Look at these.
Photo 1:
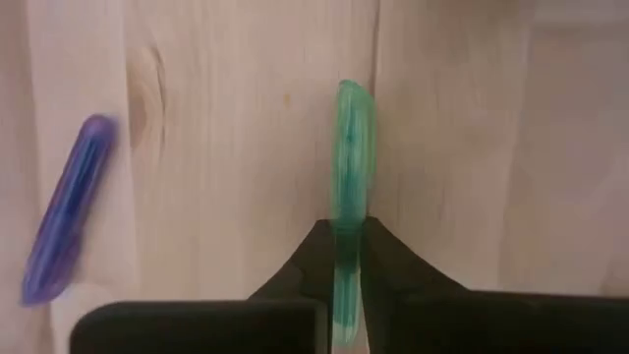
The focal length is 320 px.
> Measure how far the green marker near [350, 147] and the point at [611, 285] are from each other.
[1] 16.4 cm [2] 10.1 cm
[2]
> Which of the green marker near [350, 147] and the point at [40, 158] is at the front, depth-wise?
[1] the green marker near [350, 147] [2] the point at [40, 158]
[1]
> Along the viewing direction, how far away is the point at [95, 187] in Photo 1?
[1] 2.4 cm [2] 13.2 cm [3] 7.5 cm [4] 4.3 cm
[2]
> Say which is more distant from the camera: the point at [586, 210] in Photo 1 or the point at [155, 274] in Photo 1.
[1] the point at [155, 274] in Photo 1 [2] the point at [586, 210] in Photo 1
[1]
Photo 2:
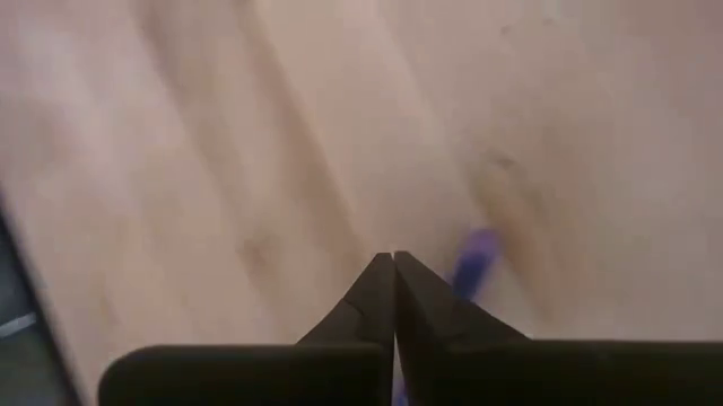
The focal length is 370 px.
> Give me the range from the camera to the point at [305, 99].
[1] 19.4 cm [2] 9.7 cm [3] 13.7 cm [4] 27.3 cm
[3]
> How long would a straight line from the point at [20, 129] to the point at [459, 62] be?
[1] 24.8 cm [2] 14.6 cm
[1]
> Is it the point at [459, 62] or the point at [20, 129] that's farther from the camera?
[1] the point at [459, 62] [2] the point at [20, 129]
[2]
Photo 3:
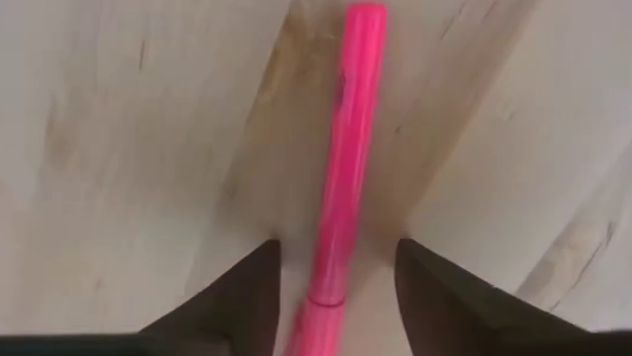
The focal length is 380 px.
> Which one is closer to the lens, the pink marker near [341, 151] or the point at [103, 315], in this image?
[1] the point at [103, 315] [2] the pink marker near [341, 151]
[2]
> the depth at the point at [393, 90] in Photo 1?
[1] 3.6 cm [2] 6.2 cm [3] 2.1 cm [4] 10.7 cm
[4]
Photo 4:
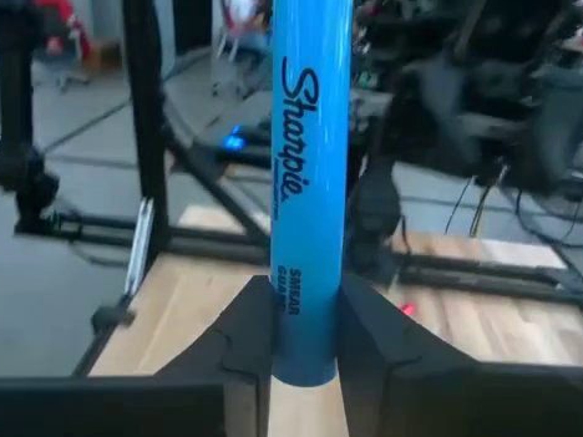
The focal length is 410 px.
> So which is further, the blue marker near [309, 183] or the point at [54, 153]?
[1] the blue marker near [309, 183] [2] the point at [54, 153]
[2]
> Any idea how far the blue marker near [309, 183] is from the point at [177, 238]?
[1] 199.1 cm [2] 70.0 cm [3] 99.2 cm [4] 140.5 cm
[2]
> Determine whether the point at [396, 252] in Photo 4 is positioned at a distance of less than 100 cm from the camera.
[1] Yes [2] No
[1]
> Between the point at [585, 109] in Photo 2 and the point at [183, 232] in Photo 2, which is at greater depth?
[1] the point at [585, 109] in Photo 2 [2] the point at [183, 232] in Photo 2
[2]
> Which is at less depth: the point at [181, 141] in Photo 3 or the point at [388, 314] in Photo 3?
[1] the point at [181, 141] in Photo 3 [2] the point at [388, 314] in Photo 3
[1]
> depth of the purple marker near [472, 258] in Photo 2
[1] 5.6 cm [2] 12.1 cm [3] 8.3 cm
[2]
